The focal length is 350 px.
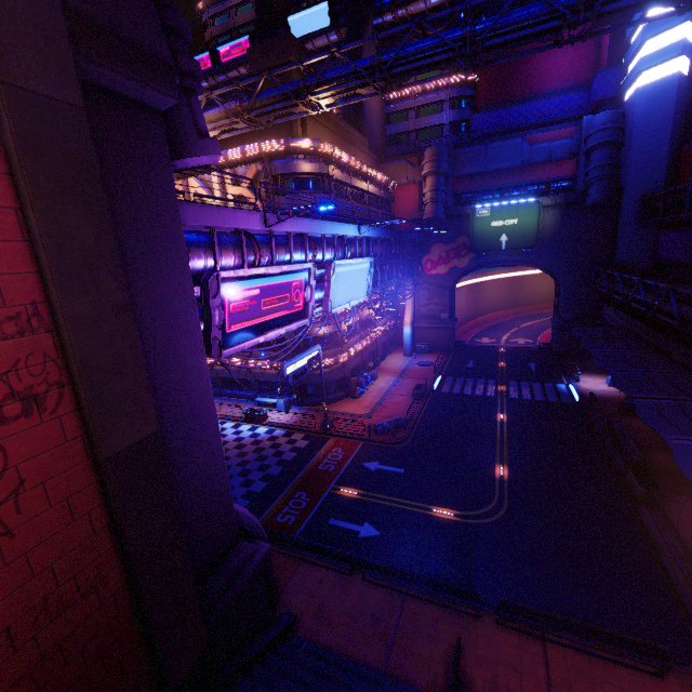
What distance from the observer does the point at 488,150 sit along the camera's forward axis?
41781 mm

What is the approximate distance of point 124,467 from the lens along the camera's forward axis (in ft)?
22.8

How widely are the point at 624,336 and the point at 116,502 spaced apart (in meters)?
35.1

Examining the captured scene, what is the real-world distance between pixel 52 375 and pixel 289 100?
24.7 meters

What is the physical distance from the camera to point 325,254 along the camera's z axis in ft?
66.6

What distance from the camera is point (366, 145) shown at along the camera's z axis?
43.5 metres

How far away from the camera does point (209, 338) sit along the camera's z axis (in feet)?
38.9

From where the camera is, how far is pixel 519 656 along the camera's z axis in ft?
39.0

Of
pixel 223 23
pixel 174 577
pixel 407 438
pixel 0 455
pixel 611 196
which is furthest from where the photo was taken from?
pixel 223 23

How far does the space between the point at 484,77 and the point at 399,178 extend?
733 inches

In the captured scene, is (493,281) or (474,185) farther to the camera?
(493,281)

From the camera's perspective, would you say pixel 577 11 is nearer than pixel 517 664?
No

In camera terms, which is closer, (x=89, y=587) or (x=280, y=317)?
(x=89, y=587)

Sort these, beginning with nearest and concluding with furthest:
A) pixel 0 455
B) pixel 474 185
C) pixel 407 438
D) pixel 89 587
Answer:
pixel 0 455, pixel 89 587, pixel 407 438, pixel 474 185

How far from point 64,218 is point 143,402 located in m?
3.66

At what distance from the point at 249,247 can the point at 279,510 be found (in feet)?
48.7

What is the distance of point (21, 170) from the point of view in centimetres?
531

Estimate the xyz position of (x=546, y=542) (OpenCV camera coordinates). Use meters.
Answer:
(9.61, 9.40, 16.58)

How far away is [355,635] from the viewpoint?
42.6ft

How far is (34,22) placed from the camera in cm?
539

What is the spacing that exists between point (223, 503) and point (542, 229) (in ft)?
144

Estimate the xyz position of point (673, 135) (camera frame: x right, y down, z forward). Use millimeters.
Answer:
(30250, -19450, 32000)

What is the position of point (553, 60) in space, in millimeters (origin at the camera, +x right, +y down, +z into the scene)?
(26425, -36498, 44156)
